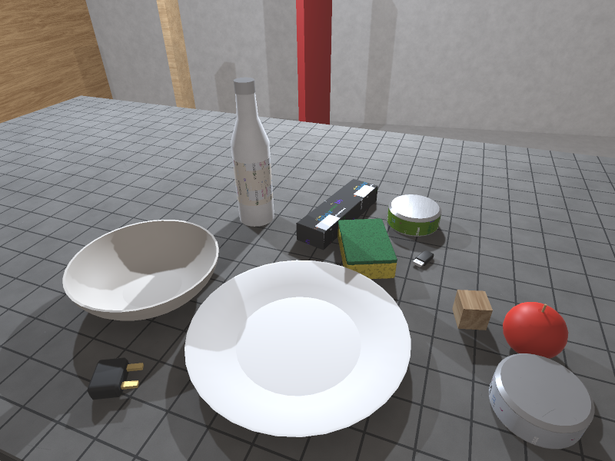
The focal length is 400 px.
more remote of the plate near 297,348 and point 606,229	point 606,229
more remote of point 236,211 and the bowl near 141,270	point 236,211
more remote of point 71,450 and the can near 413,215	the can near 413,215
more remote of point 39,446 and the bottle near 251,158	the bottle near 251,158
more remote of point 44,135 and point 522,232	point 44,135
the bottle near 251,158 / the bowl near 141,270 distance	0.23 m
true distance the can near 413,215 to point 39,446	0.54 m
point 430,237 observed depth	0.65 m
